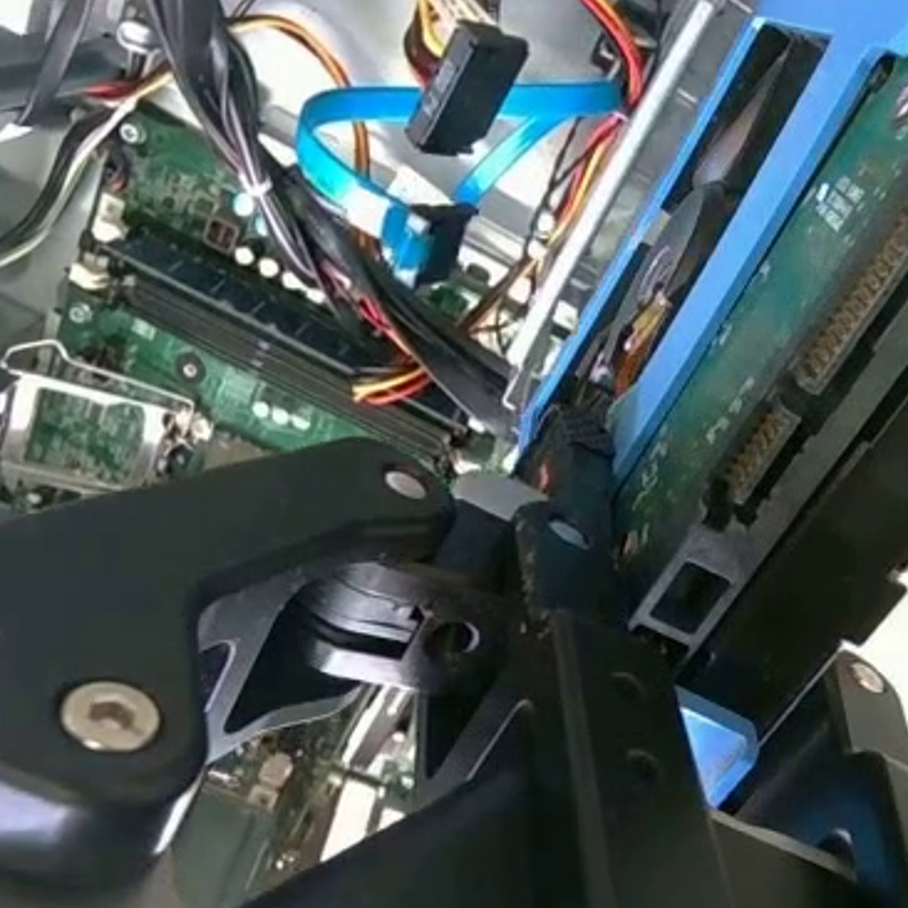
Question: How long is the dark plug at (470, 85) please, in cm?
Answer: 2.5

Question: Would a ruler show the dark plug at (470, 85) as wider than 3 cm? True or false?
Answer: False.

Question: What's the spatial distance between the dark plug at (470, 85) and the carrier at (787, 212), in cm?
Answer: 8.0

